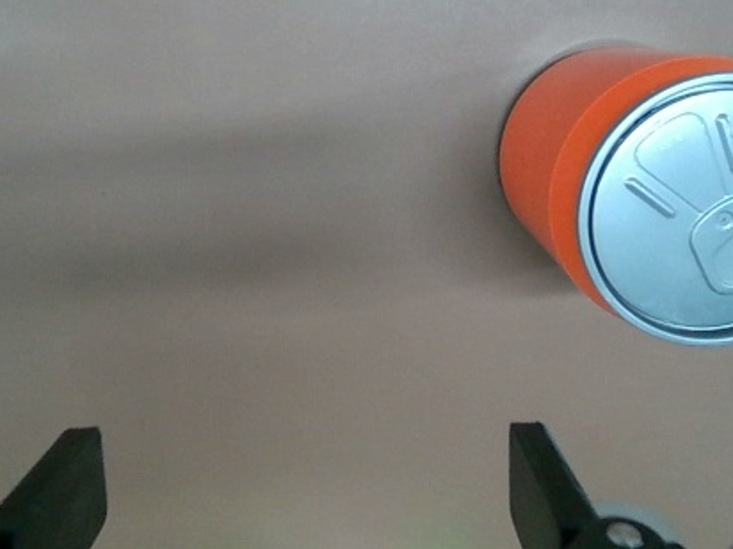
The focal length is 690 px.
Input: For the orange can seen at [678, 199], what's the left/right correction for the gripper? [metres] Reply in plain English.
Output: Best guess: 0.202 m right.
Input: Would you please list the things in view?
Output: An orange can, two dark gripper fingers and a plain greyish-beige surface.
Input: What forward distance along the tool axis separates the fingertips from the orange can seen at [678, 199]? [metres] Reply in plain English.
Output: Around 0.236 m forward.
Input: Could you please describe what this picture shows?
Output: An orange can with a silvery pull-tab lid stands on a plain greyish-beige surface, partly cut off by the right edge, with two dark gripper fingers at the bottom of the view.
